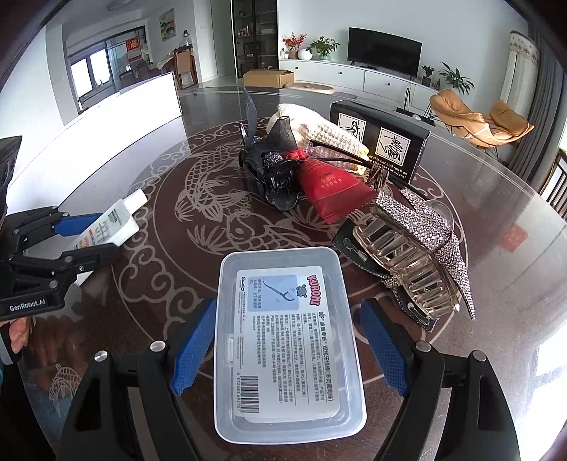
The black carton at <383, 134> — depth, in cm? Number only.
17.3
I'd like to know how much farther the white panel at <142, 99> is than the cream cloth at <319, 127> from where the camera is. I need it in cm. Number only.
8.4
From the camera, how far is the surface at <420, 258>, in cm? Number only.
9.7
